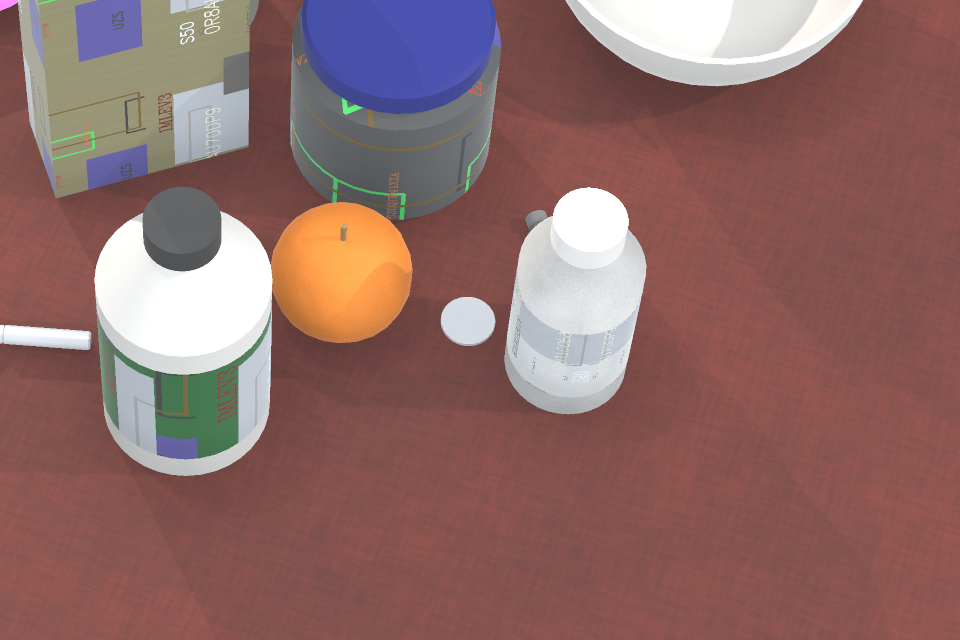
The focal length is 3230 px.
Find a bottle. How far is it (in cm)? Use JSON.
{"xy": [575, 304], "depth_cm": 129.0}
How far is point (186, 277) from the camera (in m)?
1.235
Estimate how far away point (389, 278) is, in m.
1.336
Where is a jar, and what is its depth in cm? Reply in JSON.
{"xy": [393, 100], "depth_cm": 132.3}
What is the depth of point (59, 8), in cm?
128.0
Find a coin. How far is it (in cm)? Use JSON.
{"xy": [467, 321], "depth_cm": 137.9}
